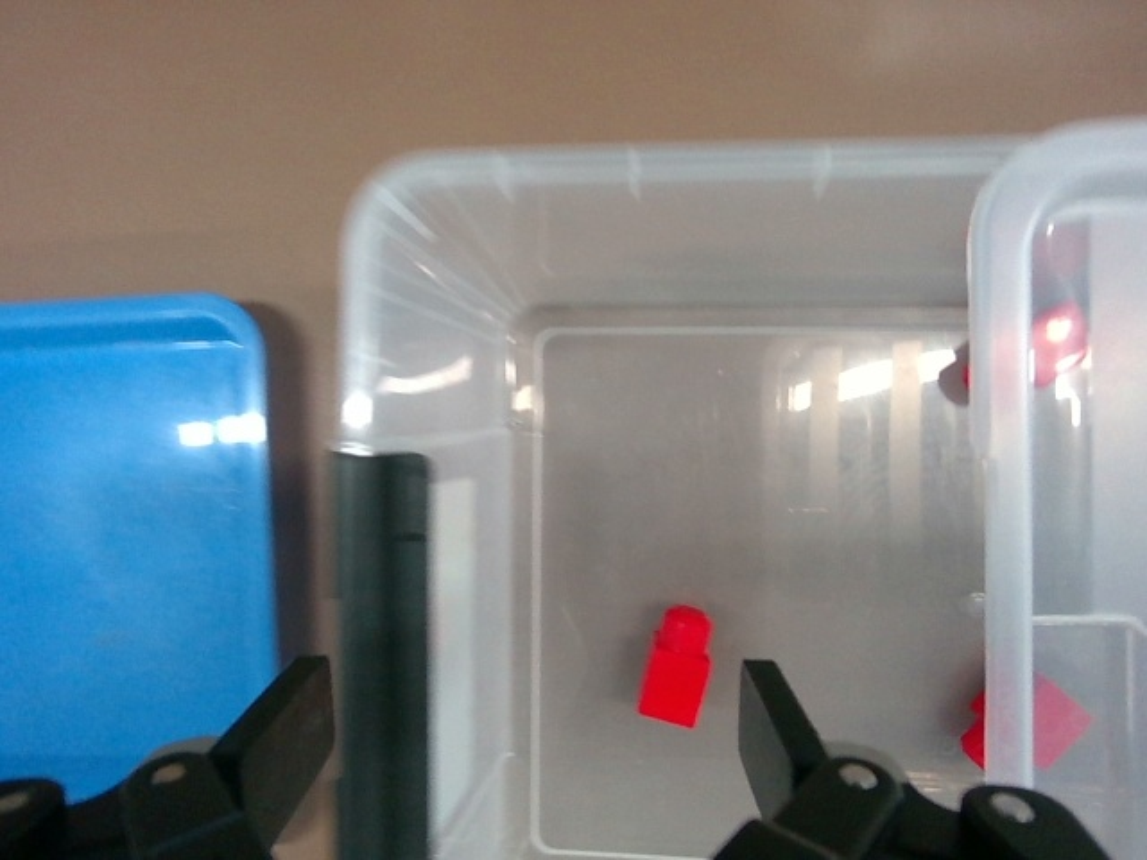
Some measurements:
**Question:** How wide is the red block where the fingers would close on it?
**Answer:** 3.4 centimeters

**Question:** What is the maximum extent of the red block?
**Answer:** 6.1 centimeters

